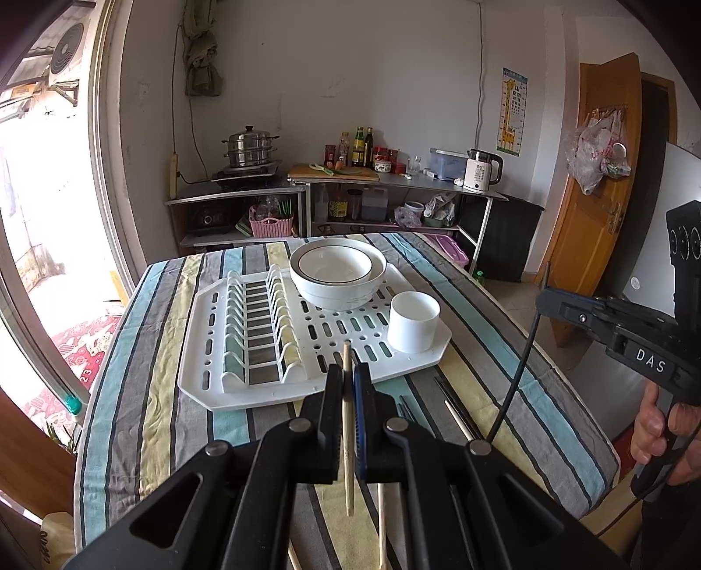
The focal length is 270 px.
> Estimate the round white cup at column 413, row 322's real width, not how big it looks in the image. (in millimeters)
Around 66 mm across.
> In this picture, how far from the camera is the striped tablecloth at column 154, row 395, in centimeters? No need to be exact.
That's 28 cm.
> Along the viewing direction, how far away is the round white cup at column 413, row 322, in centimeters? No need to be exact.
About 33 cm from the camera.
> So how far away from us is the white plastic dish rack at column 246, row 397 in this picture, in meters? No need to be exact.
Estimated at 0.29 m.
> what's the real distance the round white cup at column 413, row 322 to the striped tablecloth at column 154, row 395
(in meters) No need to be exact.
I get 0.37 m.
